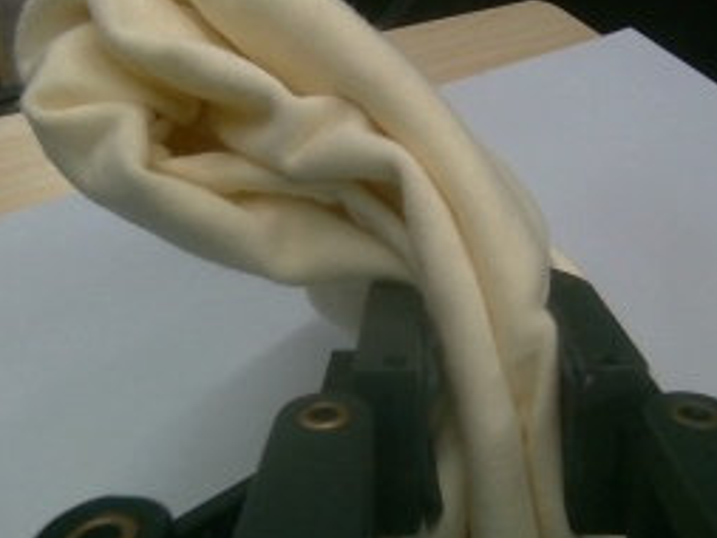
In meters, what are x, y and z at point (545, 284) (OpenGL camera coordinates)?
(0.028, -0.002, -0.090)

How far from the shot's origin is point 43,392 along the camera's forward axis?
0.249 metres

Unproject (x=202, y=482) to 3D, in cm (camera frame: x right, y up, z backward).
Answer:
(-5.7, -8.0, -23.3)

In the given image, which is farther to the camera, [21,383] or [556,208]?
[556,208]

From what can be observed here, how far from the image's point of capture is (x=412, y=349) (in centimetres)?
8.2

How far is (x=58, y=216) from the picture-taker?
0.308 metres

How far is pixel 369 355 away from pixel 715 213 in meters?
0.389

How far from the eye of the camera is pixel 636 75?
49.3 centimetres

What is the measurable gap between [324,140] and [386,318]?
0.028 metres

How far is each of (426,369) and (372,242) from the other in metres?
0.025

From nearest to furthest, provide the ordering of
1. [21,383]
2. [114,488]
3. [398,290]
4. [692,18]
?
1. [398,290]
2. [114,488]
3. [21,383]
4. [692,18]

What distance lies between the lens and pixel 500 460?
0.274ft

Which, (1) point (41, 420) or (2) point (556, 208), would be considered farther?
(2) point (556, 208)

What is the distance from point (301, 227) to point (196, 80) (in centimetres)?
2.7

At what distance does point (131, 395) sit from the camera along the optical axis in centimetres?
25.3

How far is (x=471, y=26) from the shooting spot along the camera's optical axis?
0.545 metres

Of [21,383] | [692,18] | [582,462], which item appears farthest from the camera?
[692,18]

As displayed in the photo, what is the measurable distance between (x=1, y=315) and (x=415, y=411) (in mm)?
247

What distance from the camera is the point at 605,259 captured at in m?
0.345

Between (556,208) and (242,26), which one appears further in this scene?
(556,208)

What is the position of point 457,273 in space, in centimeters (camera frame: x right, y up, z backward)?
(1.4, -0.1, -8.5)

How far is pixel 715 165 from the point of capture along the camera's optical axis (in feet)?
1.390
